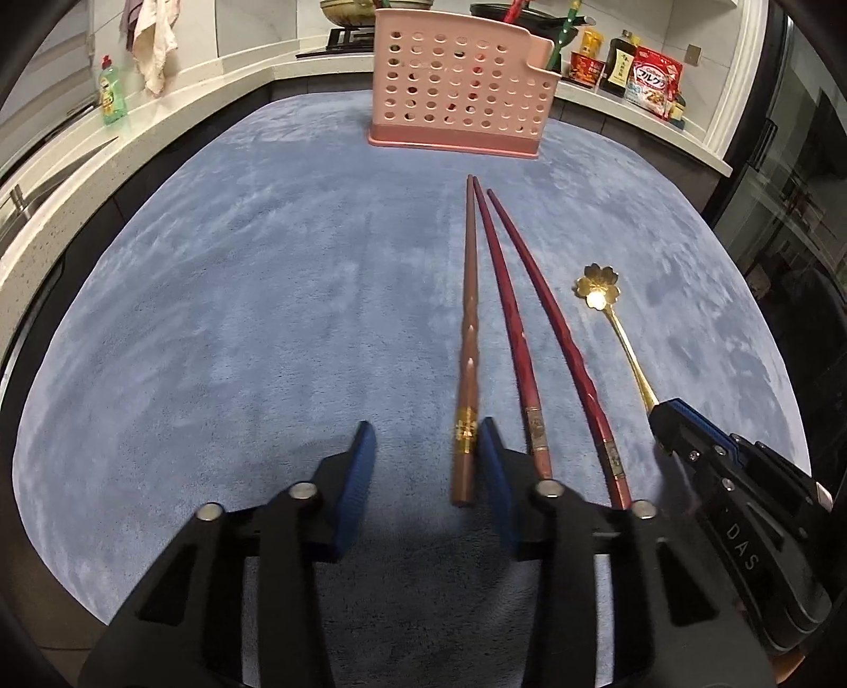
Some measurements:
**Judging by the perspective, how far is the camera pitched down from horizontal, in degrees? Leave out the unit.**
56

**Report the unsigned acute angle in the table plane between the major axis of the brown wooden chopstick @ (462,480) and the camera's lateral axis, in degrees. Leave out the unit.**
85

